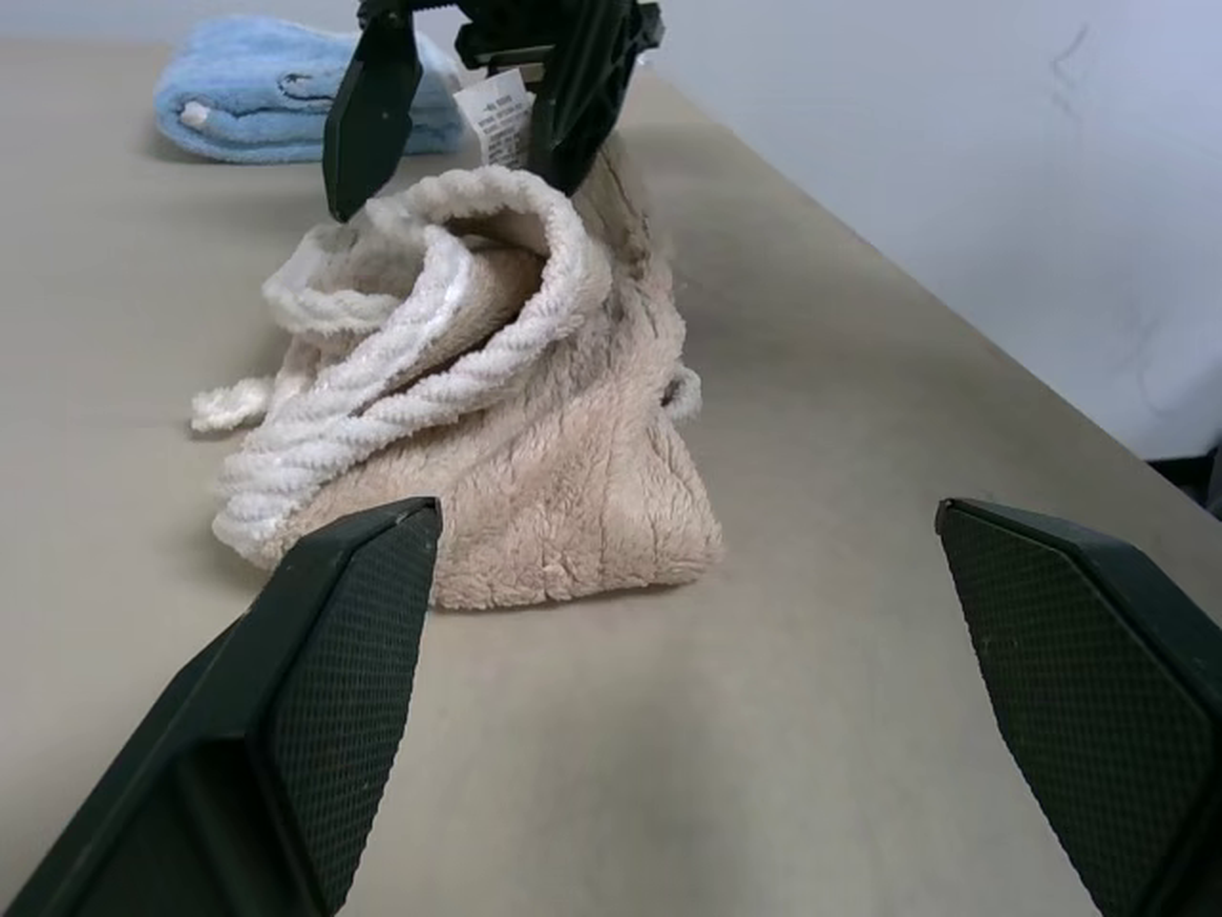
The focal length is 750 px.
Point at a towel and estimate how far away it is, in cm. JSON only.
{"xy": [499, 440], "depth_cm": 16.6}
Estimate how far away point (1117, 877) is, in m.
0.067
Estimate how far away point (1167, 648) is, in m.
0.063
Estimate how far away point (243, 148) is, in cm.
36.0
